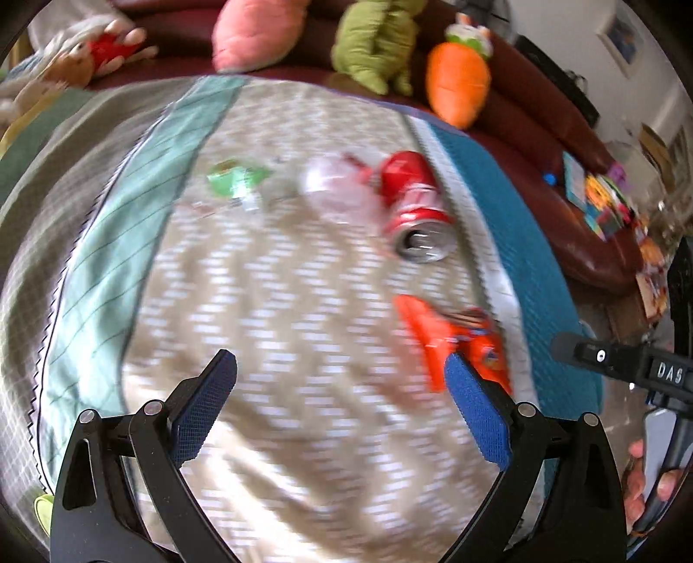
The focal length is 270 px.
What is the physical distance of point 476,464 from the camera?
14.8cm

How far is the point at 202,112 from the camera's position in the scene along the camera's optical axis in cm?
26.2

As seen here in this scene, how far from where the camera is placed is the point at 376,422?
14.9cm

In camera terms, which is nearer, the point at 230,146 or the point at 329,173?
the point at 329,173

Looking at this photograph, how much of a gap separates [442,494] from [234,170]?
27.4cm

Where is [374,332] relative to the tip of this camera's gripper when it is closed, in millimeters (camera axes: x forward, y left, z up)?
(52, -25, -1)

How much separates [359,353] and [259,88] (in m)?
0.400

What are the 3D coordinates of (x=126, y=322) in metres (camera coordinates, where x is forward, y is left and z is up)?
(0.129, 0.135, -0.026)

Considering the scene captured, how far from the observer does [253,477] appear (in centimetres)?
11.2

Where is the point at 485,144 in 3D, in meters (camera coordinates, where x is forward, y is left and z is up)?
(0.715, -0.496, 0.464)

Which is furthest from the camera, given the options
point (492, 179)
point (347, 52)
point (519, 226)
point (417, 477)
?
point (347, 52)

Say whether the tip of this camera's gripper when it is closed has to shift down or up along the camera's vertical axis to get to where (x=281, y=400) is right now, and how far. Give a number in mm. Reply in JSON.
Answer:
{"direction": "down", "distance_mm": 33}

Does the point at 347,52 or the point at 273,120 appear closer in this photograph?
the point at 273,120

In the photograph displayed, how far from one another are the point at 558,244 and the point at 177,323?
93.6 centimetres

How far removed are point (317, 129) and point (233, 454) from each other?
342 mm

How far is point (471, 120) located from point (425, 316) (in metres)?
0.886

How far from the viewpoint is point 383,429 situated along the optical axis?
14.8cm

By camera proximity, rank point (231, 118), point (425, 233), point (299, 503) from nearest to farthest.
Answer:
point (299, 503) < point (425, 233) < point (231, 118)

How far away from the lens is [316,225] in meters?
0.215

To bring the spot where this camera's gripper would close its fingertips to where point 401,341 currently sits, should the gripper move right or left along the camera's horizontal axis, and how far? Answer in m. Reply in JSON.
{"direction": "right", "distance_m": 0.045}

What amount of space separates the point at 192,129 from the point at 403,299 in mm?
294

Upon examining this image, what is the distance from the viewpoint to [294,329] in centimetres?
16.7

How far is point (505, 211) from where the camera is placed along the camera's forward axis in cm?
34.5

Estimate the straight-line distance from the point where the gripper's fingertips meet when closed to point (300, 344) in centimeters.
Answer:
4.0

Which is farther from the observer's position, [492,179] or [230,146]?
[492,179]

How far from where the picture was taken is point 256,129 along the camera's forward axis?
0.878 feet

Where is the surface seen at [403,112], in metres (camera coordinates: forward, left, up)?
(0.426, -0.124, 0.323)
